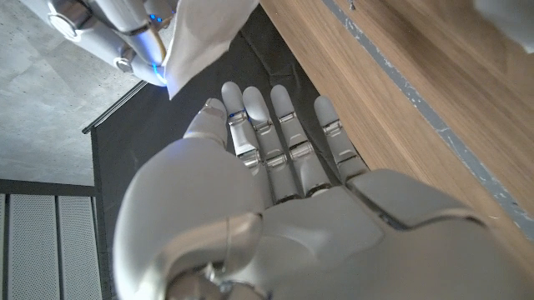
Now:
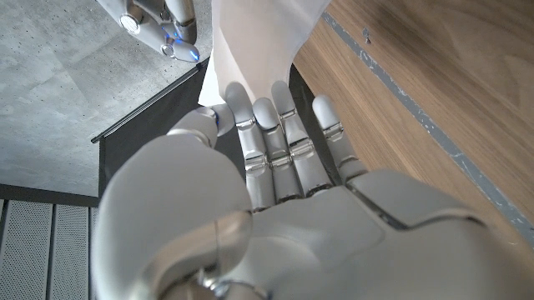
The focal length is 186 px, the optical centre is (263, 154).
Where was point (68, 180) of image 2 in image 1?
[67, 172]
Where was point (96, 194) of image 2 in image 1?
[94, 184]
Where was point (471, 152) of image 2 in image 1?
[456, 127]
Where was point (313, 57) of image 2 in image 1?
[300, 30]
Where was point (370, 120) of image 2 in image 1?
[358, 96]
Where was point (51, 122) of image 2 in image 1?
[38, 115]
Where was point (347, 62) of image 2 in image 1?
[333, 33]
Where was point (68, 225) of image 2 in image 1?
[73, 215]
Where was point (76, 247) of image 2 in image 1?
[83, 238]
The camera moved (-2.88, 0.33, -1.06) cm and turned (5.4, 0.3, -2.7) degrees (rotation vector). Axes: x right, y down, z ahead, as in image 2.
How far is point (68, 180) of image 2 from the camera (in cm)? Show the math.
Match in image 1: (67, 172)
Lens distortion: small
With the camera's turn undone = (67, 172) rotated by (-5.4, -0.3, 2.7) degrees = (62, 181)
Shift in x = 62 - 68 = -6 px, too small to triangulate
Depth ~ 113.8 cm
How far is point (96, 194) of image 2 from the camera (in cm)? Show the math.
Match in image 1: (94, 184)
Lens distortion: small
With the camera's turn undone = (94, 184) rotated by (-5.4, -0.3, 2.7) degrees = (87, 194)
Shift in x = 87 - 96 = -9 px, too small to triangulate
Depth ~ 135.9 cm
